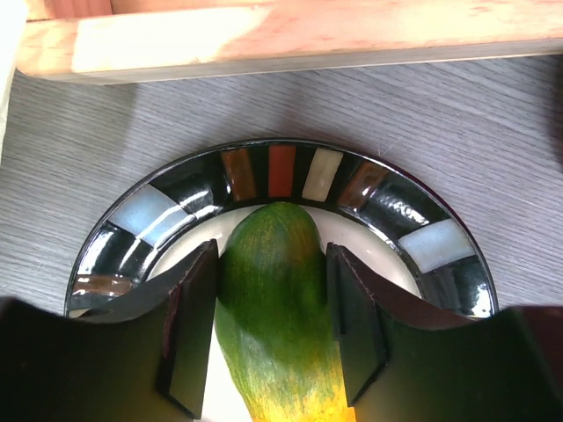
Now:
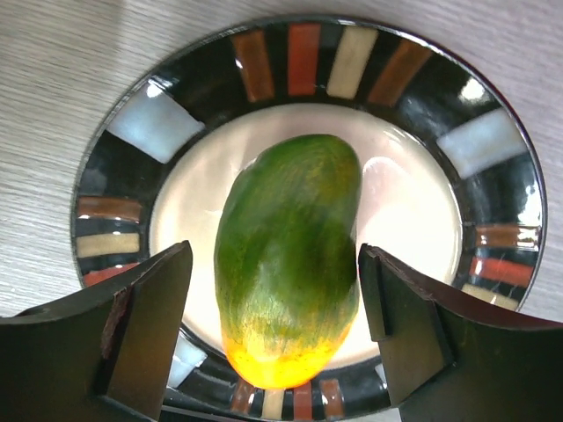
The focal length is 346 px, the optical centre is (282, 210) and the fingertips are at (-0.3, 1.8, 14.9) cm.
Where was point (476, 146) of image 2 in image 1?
[432, 247]
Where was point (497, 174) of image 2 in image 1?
[452, 272]
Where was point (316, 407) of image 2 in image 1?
out of view
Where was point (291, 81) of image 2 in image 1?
[271, 186]
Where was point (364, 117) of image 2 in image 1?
[335, 217]
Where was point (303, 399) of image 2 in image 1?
out of view
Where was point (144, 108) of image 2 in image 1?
[143, 203]
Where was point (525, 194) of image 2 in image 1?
[477, 291]
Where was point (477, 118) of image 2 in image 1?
[431, 224]
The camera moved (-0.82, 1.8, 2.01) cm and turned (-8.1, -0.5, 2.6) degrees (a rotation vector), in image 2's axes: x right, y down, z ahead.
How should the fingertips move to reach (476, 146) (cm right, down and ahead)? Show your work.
Same point in image 1: (432, 247)
Lens distortion: small
Without the rotation = (432, 247) rotated by (8.1, 0.5, -2.6) degrees = (435, 191)
Parallax in y = 191 − 146 = 45 px
Pixels from centre = 191 − 210 = -19 px
Depth = (focal length × move down − pixels from centre × move ahead) ÷ parallax = (346 × 1.8 − (-19) × 2.01) ÷ 45 = (622.8 − (-38.19)) ÷ 45 = 660.99 ÷ 45 = 14.7 cm
Right of the camera = (x − centre x) × depth ÷ focal length = (476 − 282) × 14.7 ÷ 346 = 8.2 cm
Down from the camera = (y − centre y) × depth ÷ focal length = (146 − 210) × 14.7 ÷ 346 = -2.7 cm
Offset = (right, down, depth) − fingertips = (8.2, -2.7, 14.7) − (-0.3, 1.8, 14.9) = (8.5, -4.5, -0.2) cm
Between the fingers? no
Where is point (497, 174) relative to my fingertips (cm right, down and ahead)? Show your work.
Same point in image 1: (452, 272)
Lens distortion: small
Without the rotation = (452, 272) rotated by (8.1, 0.5, -2.6) degrees = (455, 215)
Parallax in x = 455 − 497 = -42 px
Pixels from centre = 455 − 282 = 173 px
Depth = (focal length × move right − pixels from centre × move ahead) ÷ parallax = (346 × (-0.82) − 173 × 2.01) ÷ (-42) = (-283.72 − 347.73) ÷ (-42) = -631.45 ÷ (-42) = 15.0 cm
Right of the camera = (x − centre x) × depth ÷ focal length = (497 − 282) × 15.0 ÷ 346 = 9.3 cm
Down from the camera = (y − centre y) × depth ÷ focal length = (174 − 210) × 15.0 ÷ 346 = -1.6 cm
Offset = (right, down, depth) − fingertips = (9.3, -1.6, 15.0) − (-0.3, 1.8, 14.9) = (9.6, -3.4, 0.1) cm
Between the fingers? no
